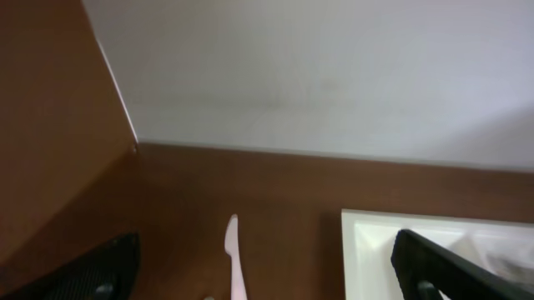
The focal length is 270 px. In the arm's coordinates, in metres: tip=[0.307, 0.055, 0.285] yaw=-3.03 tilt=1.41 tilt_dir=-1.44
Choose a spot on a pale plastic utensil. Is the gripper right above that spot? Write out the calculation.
Pale plastic utensil: at (238, 284)
Spot straight below the gripper: below the image
Gap right in the image ≈ -0.065 m
Gap up in the image ≈ 0.140 m
Image right, in the arm's axes = (cos(yaw), sin(yaw)) = (cos(-3.03), sin(-3.03)) = (-0.994, -0.111)
Image up, in the arm's axes = (-sin(yaw), cos(yaw)) = (0.111, -0.994)
Move = gap right × image right + gap up × image up = -0.065 × (-0.994, -0.111) + 0.140 × (0.111, -0.994) = (0.080, -0.132) m
Goal = tip + move = (0.307, 0.055) + (0.080, -0.132) = (0.387, -0.077) m
Length of the move = √(0.080² + (-0.132)²) = 0.154 m
Lined up (within 0.02 m)? 0.154 ≥ 0.02, so no
